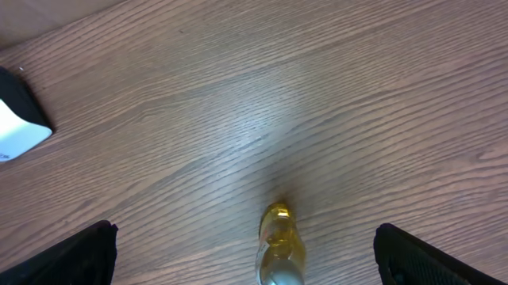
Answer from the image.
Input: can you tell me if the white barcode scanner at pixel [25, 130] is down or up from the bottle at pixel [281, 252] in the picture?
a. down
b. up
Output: b.
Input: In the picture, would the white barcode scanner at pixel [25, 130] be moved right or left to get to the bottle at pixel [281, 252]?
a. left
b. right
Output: b.
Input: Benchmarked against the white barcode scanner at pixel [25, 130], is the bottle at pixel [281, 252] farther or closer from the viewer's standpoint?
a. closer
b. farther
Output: a.
